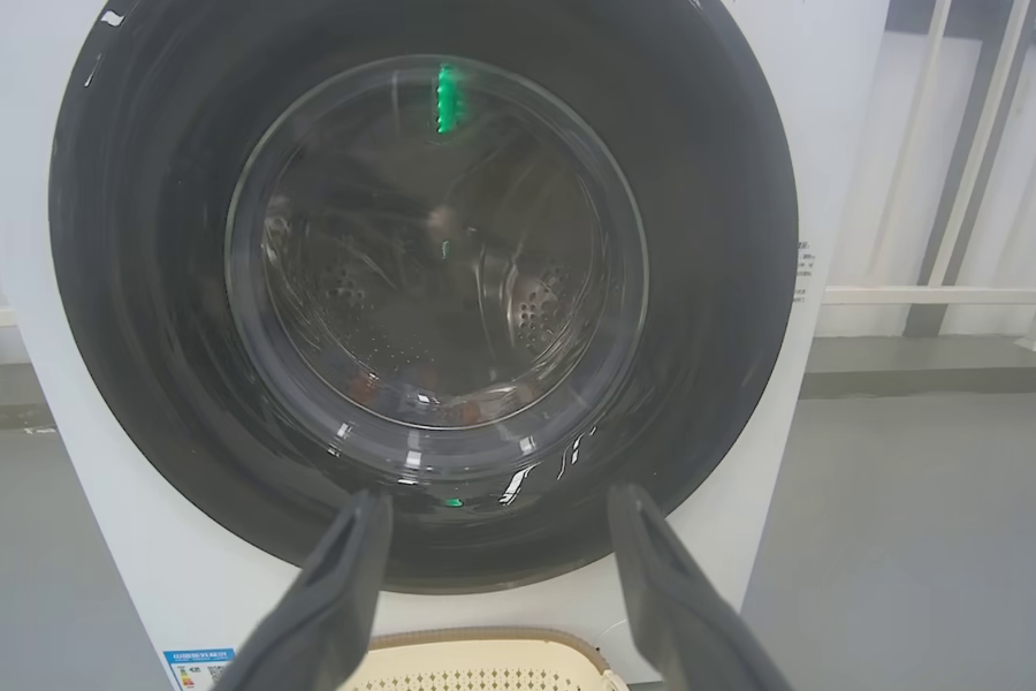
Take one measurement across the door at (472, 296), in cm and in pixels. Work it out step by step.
Actual span ≈ 46.4 cm
Opposite edges: (62, 296), (791, 296)
Span in pixels = 791 - 62 = 729 px
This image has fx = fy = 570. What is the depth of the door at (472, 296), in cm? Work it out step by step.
Distance from the camera = focal length × actual span / span in pixels = 570 × 46.4 / 729 = 36.3 cm
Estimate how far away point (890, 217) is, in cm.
117.0
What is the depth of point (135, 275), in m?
0.343
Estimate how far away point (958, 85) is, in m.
1.070
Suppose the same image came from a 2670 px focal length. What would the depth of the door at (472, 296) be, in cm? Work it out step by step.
Distance from the camera = focal length × actual span / span in pixels = 2670 × 46.4 / 729 = 169.9 cm
